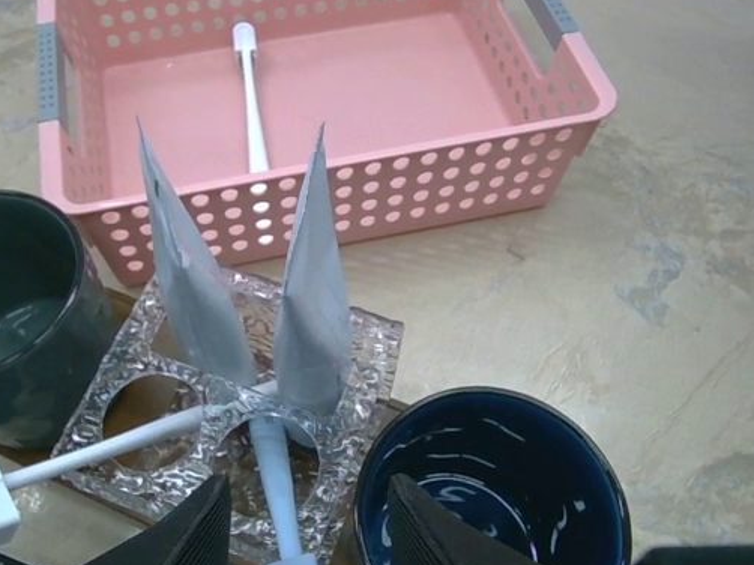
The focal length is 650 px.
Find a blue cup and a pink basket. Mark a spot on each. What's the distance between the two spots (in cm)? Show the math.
Blue cup: pixel (493, 451), depth ≈ 25.4 cm
Pink basket: pixel (395, 60), depth ≈ 46.8 cm
Gap in the image plane ≈ 24.1 cm
Depth gap = 46.8 - 25.4 = 21.4 cm
Total distance = √(gap in the image plane² + depth gap²) = √(24.1² + 21.4²) = 32.2 cm
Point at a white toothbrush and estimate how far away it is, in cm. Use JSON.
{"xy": [245, 33], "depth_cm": 44.9}
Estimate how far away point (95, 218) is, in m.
0.316
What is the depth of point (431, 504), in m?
0.120
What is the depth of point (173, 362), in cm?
24.2
